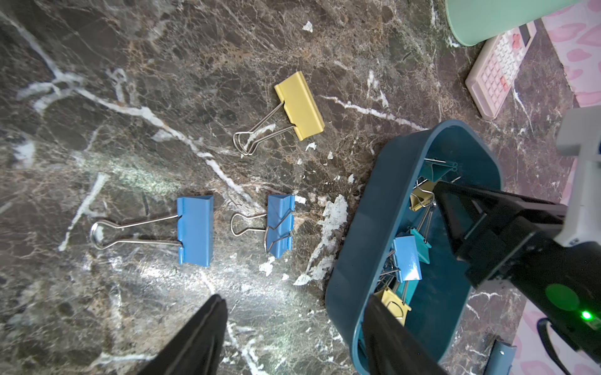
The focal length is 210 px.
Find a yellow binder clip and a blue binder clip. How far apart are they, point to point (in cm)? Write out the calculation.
Yellow binder clip: at (293, 91), depth ≈ 18.1 cm
Blue binder clip: at (195, 207), depth ≈ 16.1 cm
Offset in the image plane ≈ 11.8 cm
Depth offset = 18.1 − 16.1 = 2.0 cm
Total distance = √(offset in the image plane² + depth offset²) = √(11.8² + 2.0²) = 12.0 cm
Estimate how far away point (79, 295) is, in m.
0.15
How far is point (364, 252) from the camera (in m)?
0.20
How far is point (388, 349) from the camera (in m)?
0.08
